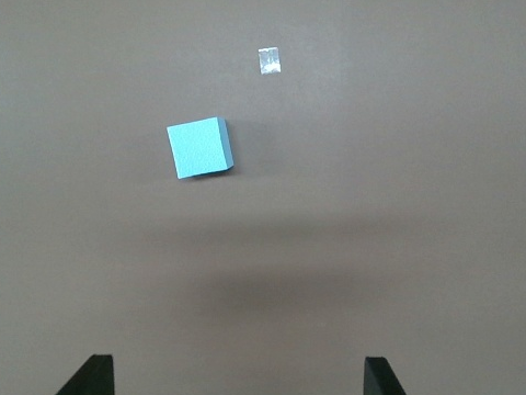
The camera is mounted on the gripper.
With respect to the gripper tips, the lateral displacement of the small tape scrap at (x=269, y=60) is 1.1 cm right.
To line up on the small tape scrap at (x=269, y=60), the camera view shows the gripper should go up.
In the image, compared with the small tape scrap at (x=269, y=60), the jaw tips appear lower.
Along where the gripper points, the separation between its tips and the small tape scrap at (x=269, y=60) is 36.8 cm.
